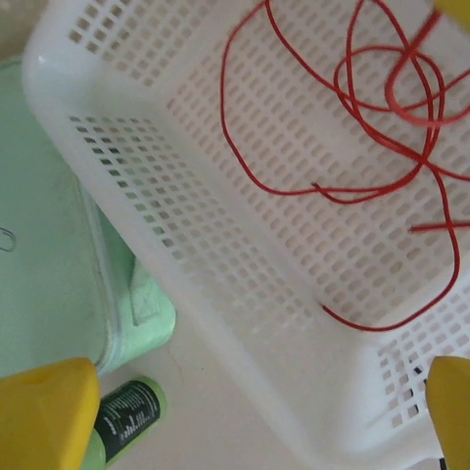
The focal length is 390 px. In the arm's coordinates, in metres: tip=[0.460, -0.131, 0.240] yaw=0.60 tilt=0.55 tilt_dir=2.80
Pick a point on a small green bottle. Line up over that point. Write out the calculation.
Small green bottle: at (127, 416)
Spot straight below the gripper: (357, 276)
Error right in the image ≈ -0.183 m
Error up in the image ≈ -0.117 m
Image right, in the arm's axes = (cos(yaw), sin(yaw)) = (cos(0.60), sin(0.60)) = (0.825, 0.565)
Image up, in the arm's axes = (-sin(yaw), cos(yaw)) = (-0.565, 0.825)
Move = error right × image right + error up × image up = -0.183 × (0.825, 0.565) + (-0.117) × (-0.565, 0.825) = (-0.085, -0.200) m
Target = tip + move = (0.460, -0.131) + (-0.085, -0.200) = (0.375, -0.331) m
Distance to move = √((-0.085)² + (-0.200)²) = 0.217 m
Lined up before moving (within 0.02 m)? 0.217 ≥ 0.02, so no
